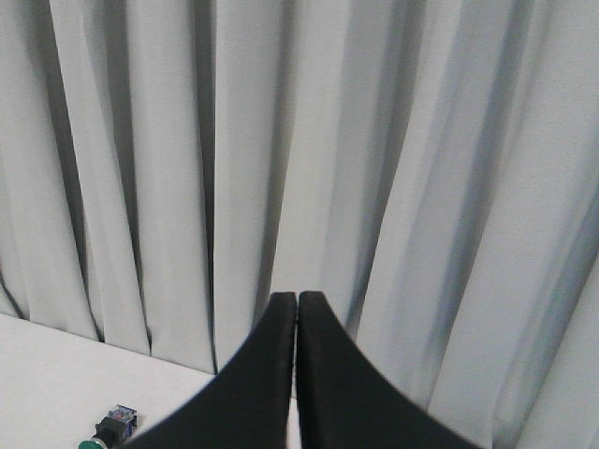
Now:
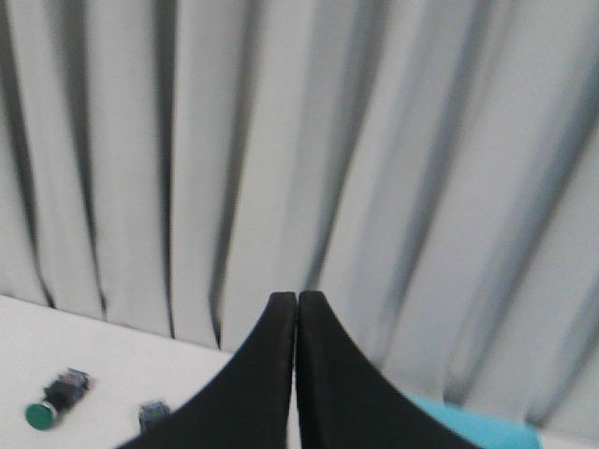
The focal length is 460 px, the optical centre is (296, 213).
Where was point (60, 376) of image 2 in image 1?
[110, 412]
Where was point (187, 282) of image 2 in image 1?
[230, 319]
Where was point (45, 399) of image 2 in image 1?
[96, 436]
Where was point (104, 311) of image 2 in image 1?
[150, 345]
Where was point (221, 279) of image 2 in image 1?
hidden
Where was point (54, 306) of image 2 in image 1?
[104, 340]
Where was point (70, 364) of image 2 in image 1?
[119, 400]
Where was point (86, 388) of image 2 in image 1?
[134, 425]
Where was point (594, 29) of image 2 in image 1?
out of view
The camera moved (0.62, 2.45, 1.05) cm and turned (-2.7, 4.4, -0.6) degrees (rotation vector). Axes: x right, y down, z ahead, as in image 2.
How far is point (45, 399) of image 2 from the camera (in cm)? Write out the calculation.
In image 1: (96, 436)
Lens distortion: small
Without the rotation = (96, 436) rotated by (2.7, -4.4, 0.6) degrees = (55, 415)
Parallax in y = 415 − 399 = 16 px
Pixels from centre = 415 − 213 = 202 px
Depth = (focal length × move down − pixels from centre × move ahead) / parallax = (460 × 2.45 − 202 × 1.05) / 16 = (1127 − 212.1) / 16 = 914.9 / 16 = 57.2 cm
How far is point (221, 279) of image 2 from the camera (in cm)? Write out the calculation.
In image 1: hidden, so can't triangulate
Depth by eye ≈ 66.8 cm
